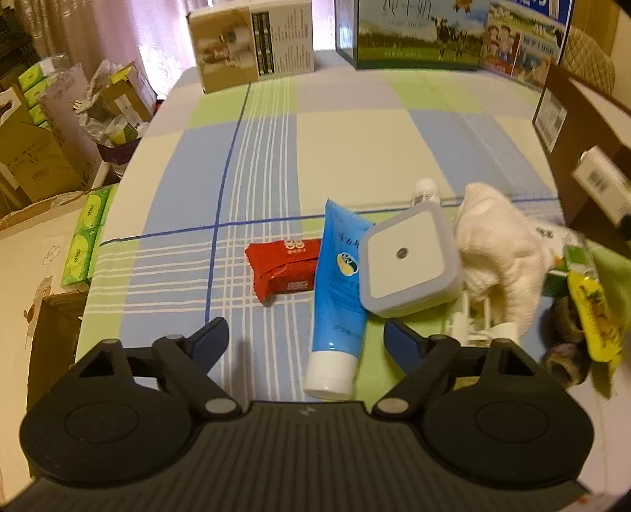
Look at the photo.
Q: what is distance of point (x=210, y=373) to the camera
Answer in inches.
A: 6.7 in
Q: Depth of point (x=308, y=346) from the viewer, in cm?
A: 18.0 cm
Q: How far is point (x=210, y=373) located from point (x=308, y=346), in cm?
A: 6.6 cm
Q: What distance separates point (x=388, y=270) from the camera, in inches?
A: 6.8 in
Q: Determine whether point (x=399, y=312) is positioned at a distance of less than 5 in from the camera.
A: No
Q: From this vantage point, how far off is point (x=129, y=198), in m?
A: 0.270 m
